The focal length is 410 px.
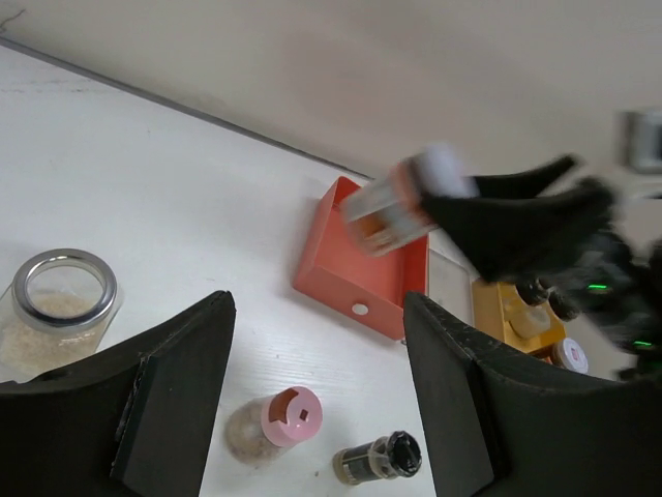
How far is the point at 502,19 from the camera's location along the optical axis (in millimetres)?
560

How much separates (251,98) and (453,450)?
0.627 meters

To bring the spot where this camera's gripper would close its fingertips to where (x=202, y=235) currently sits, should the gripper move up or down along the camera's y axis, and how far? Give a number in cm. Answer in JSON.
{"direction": "up", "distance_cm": 4.0}

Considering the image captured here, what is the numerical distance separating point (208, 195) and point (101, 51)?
0.239 m

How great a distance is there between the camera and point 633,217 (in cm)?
83.0

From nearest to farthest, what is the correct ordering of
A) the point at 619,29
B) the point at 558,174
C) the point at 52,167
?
the point at 558,174 < the point at 52,167 < the point at 619,29

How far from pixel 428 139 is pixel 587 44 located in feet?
0.887

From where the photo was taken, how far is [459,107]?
26.87 inches

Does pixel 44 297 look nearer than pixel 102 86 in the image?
Yes

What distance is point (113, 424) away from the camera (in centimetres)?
6.8

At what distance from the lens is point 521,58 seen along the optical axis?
615mm

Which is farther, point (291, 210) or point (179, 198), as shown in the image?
point (291, 210)

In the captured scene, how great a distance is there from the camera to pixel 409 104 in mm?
665

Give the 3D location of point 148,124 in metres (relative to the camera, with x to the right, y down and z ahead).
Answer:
(-0.258, -0.180, 0.558)

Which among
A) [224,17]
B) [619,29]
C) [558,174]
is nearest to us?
[558,174]

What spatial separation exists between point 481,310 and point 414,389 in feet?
0.760

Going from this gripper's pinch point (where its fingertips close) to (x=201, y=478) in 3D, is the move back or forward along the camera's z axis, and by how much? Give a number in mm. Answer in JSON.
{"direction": "back", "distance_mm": 37}

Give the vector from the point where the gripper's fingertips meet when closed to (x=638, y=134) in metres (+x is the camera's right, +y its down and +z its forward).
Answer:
(0.204, -0.094, 0.111)

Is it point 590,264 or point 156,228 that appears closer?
point 590,264

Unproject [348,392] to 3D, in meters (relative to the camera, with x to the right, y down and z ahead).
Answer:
(0.018, 0.176, 0.514)

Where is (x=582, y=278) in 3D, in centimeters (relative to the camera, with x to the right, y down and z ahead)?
(17.2, 1.6, 27.6)

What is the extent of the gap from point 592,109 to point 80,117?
81.6 centimetres

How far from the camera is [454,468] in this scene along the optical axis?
3.45 inches

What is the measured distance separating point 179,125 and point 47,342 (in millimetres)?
359

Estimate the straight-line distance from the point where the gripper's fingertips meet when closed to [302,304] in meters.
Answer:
0.403

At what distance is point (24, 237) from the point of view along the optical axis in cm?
40.5

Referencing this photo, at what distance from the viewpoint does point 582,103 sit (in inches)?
27.69
